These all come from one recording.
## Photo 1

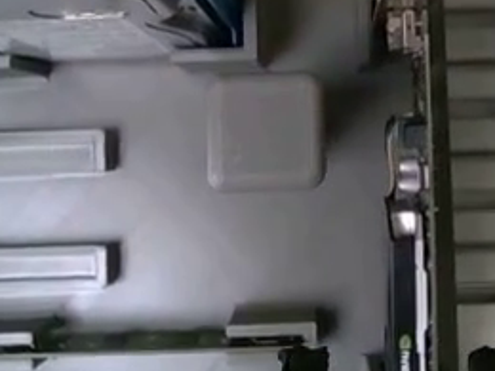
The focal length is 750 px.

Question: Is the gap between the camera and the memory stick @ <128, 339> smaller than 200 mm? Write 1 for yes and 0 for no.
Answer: 0

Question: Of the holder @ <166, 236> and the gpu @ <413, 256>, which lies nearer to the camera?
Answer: the gpu

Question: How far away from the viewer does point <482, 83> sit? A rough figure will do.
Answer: about 316 mm

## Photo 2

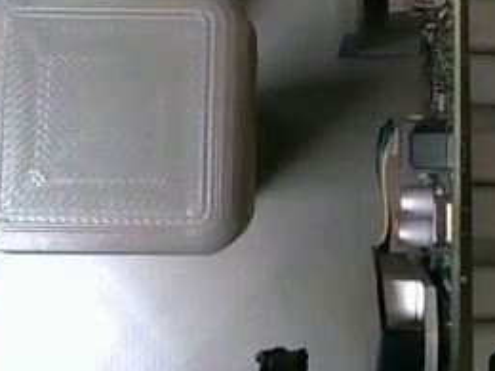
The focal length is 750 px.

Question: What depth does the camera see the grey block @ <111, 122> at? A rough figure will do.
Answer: about 78 mm

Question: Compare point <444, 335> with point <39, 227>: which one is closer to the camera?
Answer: point <39, 227>

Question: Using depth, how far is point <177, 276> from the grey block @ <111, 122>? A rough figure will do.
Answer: about 147 mm

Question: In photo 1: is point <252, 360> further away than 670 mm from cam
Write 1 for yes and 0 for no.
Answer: 0

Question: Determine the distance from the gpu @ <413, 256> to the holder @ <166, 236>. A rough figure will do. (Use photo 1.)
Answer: about 122 mm

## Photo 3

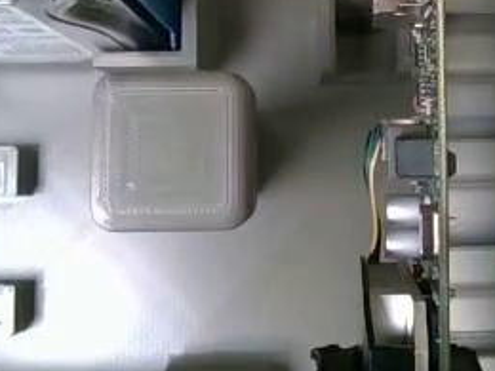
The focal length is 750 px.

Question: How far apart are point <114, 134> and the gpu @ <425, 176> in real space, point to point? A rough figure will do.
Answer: about 55 mm

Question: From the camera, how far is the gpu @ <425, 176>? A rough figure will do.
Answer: about 126 mm

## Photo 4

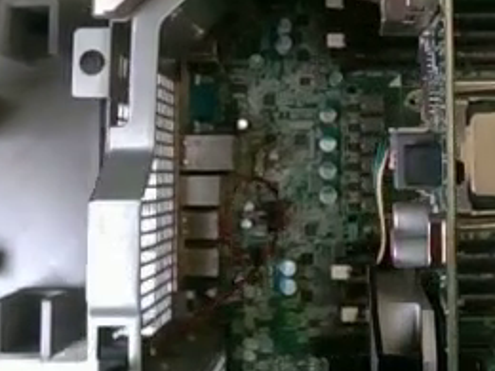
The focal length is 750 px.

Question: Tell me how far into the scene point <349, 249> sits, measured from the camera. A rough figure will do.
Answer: about 376 mm

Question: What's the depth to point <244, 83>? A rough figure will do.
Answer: about 393 mm

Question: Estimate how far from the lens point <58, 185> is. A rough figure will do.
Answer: about 421 mm

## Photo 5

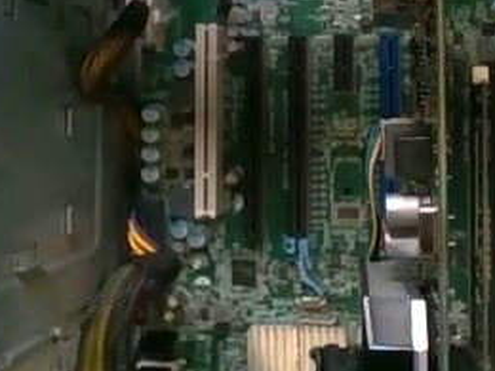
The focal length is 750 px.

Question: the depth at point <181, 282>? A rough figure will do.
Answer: about 358 mm

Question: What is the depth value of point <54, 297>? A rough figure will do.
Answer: about 297 mm

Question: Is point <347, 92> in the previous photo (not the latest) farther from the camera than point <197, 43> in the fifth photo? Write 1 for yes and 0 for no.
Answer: 1

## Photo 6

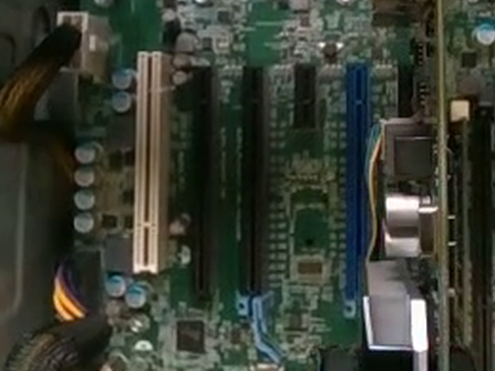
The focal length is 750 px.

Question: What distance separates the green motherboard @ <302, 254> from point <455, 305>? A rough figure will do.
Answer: about 63 mm

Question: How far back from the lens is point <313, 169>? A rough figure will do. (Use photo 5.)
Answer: about 342 mm

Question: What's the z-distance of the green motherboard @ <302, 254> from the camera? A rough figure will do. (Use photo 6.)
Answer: about 304 mm

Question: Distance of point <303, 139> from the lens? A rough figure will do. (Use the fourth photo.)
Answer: about 388 mm

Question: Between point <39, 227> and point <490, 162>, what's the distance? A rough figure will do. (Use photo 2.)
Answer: about 166 mm

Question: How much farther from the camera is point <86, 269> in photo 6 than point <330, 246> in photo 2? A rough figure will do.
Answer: 83 mm

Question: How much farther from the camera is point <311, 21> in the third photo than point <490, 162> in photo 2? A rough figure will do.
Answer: 56 mm

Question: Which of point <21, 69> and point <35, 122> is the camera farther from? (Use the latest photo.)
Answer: point <35, 122>

